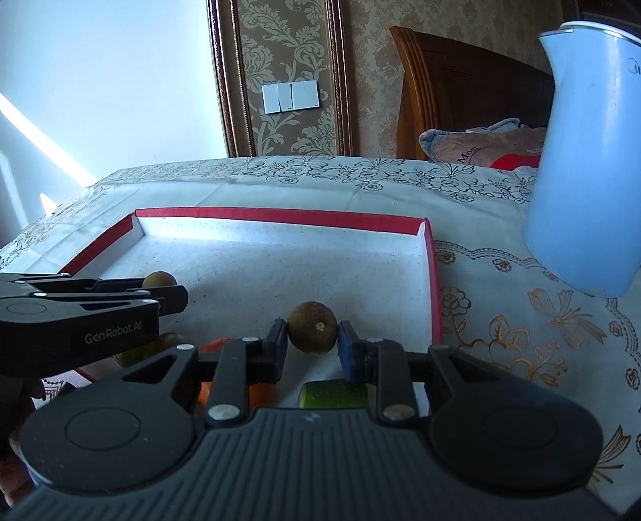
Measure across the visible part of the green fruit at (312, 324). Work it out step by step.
Actual size ≈ 2.5 cm
Edges: (312, 301), (312, 354)
Apparent size = 354 - 301 = 53 px
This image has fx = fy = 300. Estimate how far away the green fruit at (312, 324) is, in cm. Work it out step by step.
Distance from the camera = focal length × actual size / apparent size = 300 × 2.5 / 53 = 14.2 cm
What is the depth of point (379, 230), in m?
0.240
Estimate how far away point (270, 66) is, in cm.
75.2
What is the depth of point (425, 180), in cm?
39.6
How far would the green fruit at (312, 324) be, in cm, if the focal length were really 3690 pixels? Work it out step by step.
Distance from the camera = focal length × actual size / apparent size = 3690 × 2.5 / 53 = 174.1 cm
